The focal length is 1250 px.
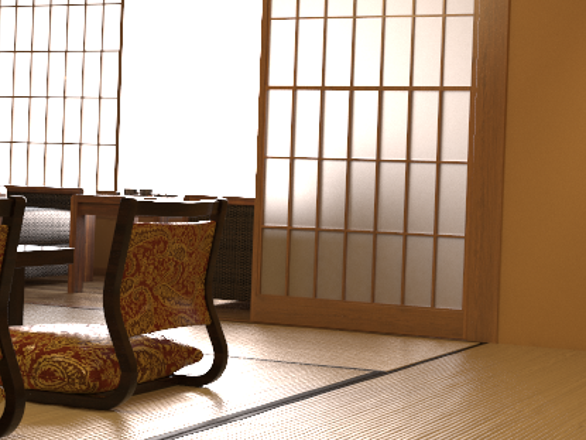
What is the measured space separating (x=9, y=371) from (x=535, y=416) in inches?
53.5

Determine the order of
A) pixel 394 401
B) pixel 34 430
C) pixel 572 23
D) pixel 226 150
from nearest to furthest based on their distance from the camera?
pixel 34 430 < pixel 394 401 < pixel 572 23 < pixel 226 150

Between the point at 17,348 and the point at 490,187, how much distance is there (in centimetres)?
216

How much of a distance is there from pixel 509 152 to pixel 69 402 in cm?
221

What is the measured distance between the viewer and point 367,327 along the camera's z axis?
5.15 m

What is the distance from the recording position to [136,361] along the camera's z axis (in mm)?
3244

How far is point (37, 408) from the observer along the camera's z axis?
3278 mm

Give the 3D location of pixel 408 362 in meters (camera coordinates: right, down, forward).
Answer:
(0.40, 0.49, 4.26)

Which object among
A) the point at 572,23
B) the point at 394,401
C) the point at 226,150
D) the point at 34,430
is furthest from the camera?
the point at 226,150

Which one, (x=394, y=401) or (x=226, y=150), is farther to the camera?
(x=226, y=150)

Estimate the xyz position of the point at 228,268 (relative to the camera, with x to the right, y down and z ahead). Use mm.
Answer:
(-295, 221, 5840)

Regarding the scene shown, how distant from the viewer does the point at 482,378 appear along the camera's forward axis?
3946 millimetres

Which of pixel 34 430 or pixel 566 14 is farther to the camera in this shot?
pixel 566 14

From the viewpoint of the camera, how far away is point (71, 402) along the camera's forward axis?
10.8 ft

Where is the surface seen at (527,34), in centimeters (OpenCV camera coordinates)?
(91, -72, 480)

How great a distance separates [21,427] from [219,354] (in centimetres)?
73

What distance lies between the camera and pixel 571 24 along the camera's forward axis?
4718 mm

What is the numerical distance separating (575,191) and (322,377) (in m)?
1.41

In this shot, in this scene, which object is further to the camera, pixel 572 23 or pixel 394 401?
pixel 572 23

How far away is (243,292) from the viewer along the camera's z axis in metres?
5.80

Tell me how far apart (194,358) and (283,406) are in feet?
1.46

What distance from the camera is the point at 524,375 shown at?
4.03 m

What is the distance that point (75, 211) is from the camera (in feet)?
21.3
